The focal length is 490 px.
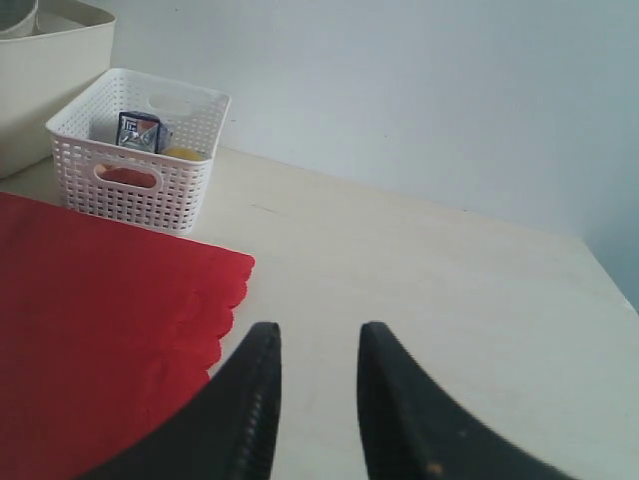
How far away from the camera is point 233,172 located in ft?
2.114

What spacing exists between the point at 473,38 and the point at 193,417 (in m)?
0.606

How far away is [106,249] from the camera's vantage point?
0.437 m

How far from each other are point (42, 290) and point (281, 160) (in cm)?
38.5

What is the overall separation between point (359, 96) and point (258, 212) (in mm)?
208

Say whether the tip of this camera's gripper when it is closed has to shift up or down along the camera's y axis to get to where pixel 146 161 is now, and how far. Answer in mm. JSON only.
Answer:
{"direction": "up", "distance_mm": 87}

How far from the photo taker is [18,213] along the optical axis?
0.445 m

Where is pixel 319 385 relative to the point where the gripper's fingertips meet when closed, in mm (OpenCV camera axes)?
(0, 95, 265)

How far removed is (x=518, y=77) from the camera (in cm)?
60.9

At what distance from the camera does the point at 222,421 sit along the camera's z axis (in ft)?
0.246

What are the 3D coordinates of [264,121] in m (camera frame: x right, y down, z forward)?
(-0.073, -0.136, 0.677)

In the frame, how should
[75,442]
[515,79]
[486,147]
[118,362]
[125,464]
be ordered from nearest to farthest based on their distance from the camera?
[125,464]
[75,442]
[118,362]
[515,79]
[486,147]

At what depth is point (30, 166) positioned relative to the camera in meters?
0.527

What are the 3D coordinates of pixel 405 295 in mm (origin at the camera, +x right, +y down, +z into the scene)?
(92, 78, 514)

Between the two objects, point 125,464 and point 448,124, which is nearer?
point 125,464

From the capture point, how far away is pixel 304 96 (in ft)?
2.138

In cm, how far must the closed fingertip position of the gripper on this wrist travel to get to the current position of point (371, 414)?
2.3

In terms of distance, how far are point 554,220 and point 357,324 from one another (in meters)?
0.408

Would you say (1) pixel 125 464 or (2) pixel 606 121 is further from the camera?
(2) pixel 606 121

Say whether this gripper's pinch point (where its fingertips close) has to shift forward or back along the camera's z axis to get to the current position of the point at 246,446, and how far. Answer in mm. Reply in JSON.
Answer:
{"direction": "back", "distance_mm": 48}

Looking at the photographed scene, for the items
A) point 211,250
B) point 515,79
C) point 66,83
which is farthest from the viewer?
point 515,79

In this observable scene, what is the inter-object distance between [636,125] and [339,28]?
1.286ft

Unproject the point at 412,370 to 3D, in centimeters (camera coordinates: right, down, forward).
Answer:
(1.8, 2.8, 9.2)

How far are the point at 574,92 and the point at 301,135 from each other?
349mm

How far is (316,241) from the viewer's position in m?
0.556

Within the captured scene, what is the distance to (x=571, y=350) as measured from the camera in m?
0.505

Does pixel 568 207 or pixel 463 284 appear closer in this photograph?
pixel 463 284
